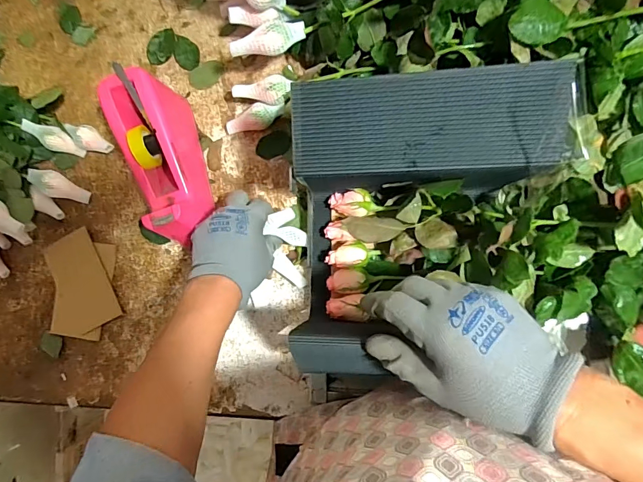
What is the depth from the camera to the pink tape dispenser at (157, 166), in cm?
48.9
